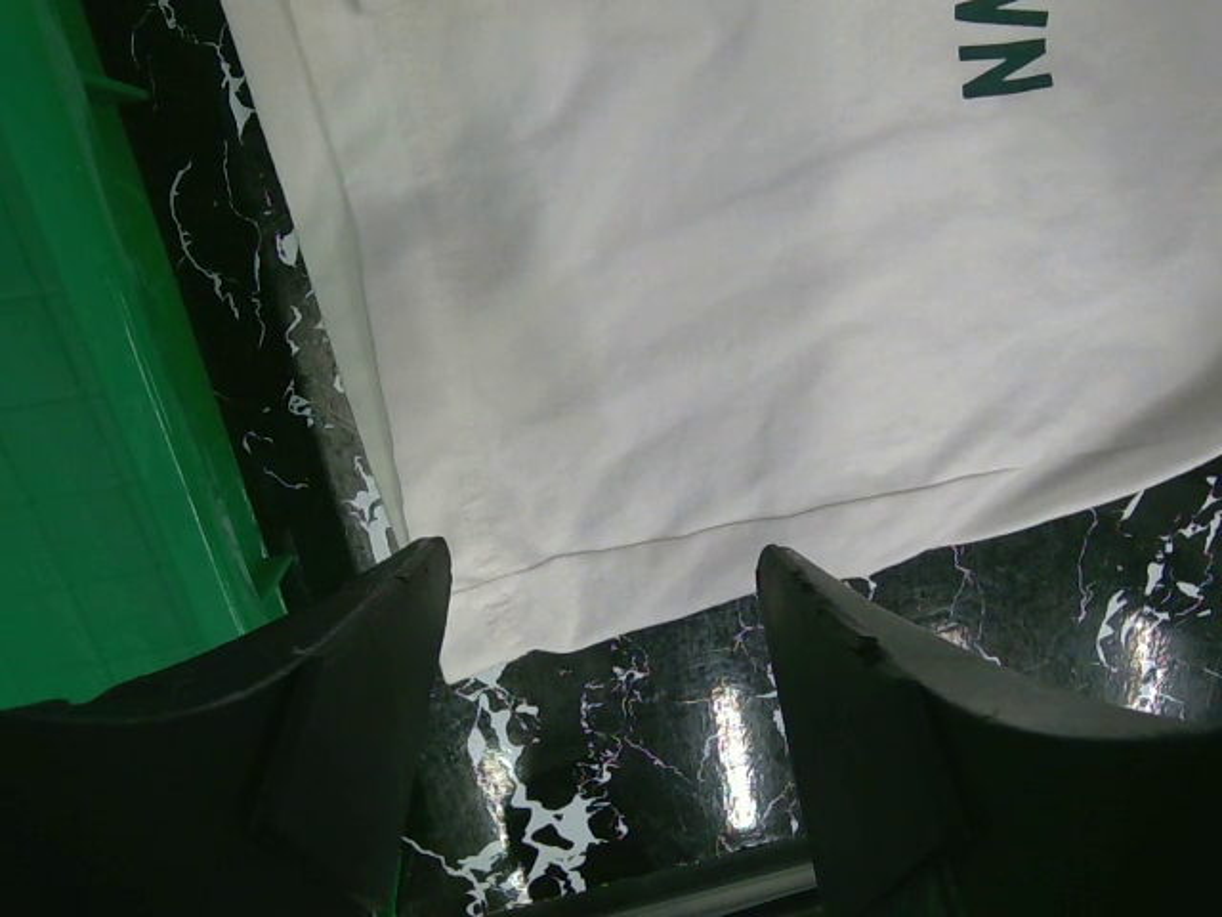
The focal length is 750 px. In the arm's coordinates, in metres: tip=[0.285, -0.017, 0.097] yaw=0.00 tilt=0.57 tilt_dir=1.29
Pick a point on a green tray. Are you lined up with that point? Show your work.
Green tray: at (138, 564)
Where the gripper would land: (560, 443)
Gap right in the image ≈ -0.128 m
Gap up in the image ≈ -0.034 m
Image right, in the arm's axes = (cos(yaw), sin(yaw)) = (cos(0.00), sin(0.00)) = (1.000, 0.000)
Image up, in the arm's axes = (-sin(yaw), cos(yaw)) = (0.000, 1.000)
Move = gap right × image right + gap up × image up = -0.128 × (1.000, 0.000) + (-0.034) × (0.000, 1.000) = (-0.128, -0.034) m
New position = tip + move = (0.285, -0.017) + (-0.128, -0.034) = (0.157, -0.051) m
Distance to move = √((-0.128)² + (-0.034)²) = 0.132 m
Lined up (within 0.02 m)? 0.132 ≥ 0.02, so no
